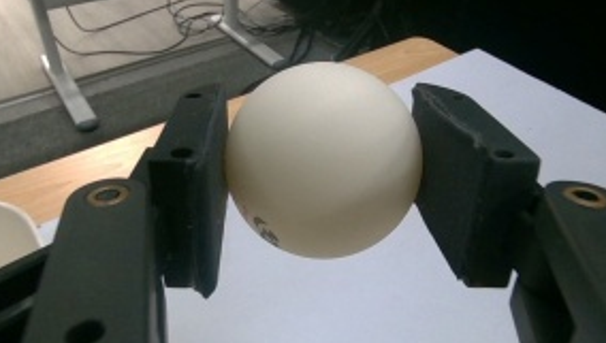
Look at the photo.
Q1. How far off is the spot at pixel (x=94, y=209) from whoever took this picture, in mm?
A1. Looks like 72 mm.

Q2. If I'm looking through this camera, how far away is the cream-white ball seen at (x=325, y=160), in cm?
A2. I'd estimate 9.8 cm.

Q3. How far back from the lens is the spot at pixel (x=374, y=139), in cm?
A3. The spot at pixel (x=374, y=139) sits about 10.1 cm away.

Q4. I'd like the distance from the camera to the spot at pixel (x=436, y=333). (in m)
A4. Around 0.331 m.

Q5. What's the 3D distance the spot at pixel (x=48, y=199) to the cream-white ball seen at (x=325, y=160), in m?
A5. roughly 0.401 m

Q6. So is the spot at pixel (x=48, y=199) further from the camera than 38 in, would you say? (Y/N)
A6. N

